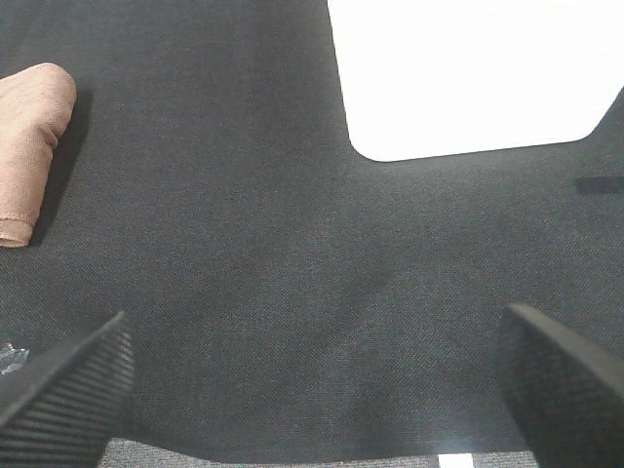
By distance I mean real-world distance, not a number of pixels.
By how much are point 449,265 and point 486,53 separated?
0.509 feet

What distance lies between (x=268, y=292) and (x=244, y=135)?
16.8cm

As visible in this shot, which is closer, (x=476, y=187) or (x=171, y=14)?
(x=476, y=187)

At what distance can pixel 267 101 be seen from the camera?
48.5cm

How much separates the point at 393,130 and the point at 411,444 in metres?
0.235

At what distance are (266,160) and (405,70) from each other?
0.490 ft

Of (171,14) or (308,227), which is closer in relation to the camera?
(308,227)

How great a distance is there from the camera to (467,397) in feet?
1.034

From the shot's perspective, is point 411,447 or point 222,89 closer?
point 411,447

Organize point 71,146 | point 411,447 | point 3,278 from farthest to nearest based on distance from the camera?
point 71,146
point 3,278
point 411,447

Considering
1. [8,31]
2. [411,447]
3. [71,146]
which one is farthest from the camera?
[8,31]

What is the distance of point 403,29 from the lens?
32.1 cm

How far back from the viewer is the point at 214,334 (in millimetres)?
344

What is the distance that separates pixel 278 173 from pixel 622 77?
28.2 cm

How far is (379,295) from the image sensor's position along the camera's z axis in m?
0.359

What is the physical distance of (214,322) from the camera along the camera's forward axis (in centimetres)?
35.0

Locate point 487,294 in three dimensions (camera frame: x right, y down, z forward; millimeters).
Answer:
(127, 57, 357)

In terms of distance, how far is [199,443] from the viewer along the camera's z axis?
303 mm

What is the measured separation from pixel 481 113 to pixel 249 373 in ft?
0.883

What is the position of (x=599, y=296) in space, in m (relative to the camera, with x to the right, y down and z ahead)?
(0.206, 0.057, 0.355)

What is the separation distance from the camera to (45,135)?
43.0cm

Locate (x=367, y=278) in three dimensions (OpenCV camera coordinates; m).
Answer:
(0.041, 0.046, 0.368)

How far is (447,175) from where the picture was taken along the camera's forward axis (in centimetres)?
42.4
